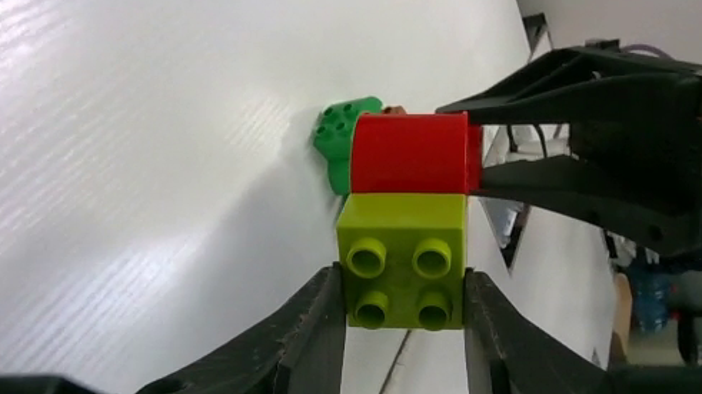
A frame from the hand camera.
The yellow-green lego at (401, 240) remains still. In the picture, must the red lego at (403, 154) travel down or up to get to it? down
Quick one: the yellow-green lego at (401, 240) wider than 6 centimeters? no
